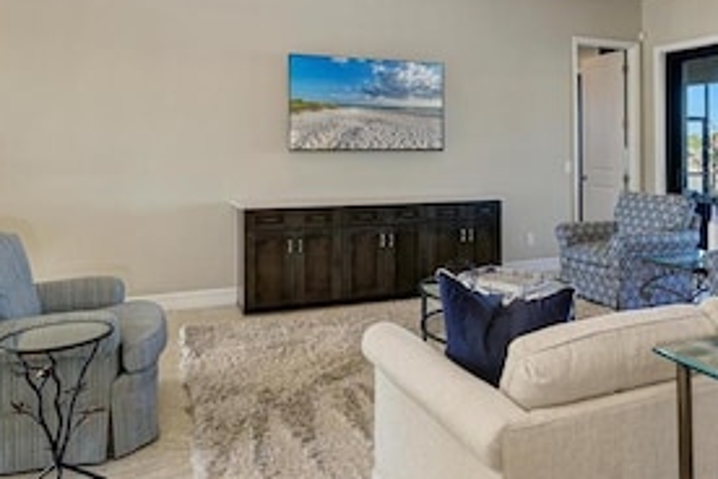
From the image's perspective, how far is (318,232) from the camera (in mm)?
5107

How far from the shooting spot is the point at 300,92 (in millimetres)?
5276

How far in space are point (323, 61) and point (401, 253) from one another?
1762mm

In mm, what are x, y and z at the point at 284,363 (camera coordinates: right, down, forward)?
(-400, 681, 3920)

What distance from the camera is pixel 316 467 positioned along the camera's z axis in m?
2.77

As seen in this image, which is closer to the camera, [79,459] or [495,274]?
[79,459]

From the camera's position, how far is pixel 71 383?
286 centimetres

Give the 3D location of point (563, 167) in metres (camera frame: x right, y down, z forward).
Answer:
(2.14, -0.77, 6.27)

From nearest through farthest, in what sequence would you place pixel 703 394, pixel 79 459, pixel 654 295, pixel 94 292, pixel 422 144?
pixel 703 394
pixel 79 459
pixel 94 292
pixel 654 295
pixel 422 144

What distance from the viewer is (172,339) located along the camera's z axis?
4.50 meters

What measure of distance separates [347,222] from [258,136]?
1.05 meters

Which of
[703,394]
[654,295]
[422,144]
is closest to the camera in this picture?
[703,394]

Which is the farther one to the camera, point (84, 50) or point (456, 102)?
point (456, 102)

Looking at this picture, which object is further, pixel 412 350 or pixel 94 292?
pixel 94 292

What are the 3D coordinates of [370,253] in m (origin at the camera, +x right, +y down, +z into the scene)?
(0.13, 0.07, 5.24)

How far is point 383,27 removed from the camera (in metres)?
5.45

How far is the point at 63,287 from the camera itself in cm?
347

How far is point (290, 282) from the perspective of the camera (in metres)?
5.08

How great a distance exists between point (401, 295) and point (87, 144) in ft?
8.94

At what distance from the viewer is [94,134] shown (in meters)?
4.93

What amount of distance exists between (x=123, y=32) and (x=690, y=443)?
4692mm

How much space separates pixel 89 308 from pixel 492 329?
2.38m

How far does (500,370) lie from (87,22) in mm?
4334
